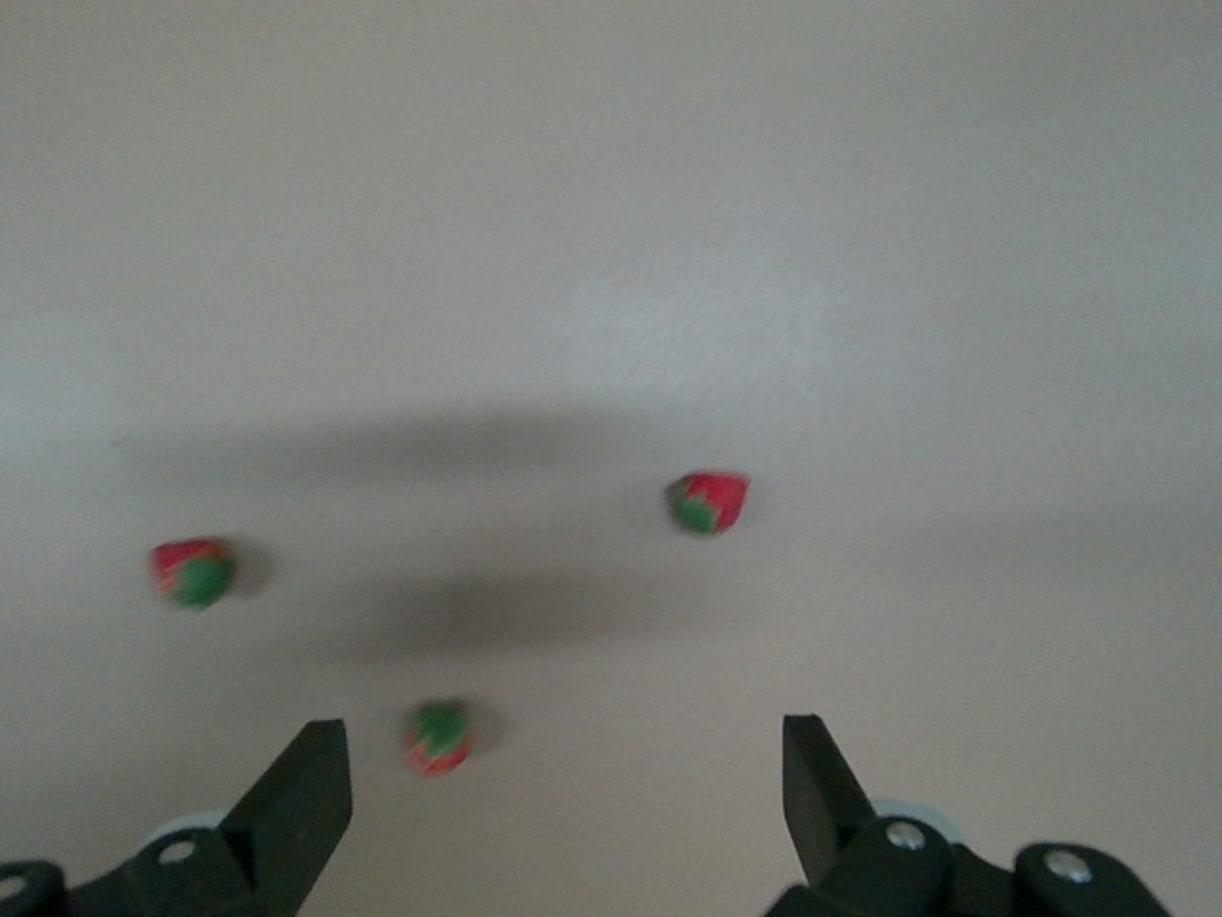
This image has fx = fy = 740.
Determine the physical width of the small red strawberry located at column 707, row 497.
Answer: approx. 3.5 centimetres
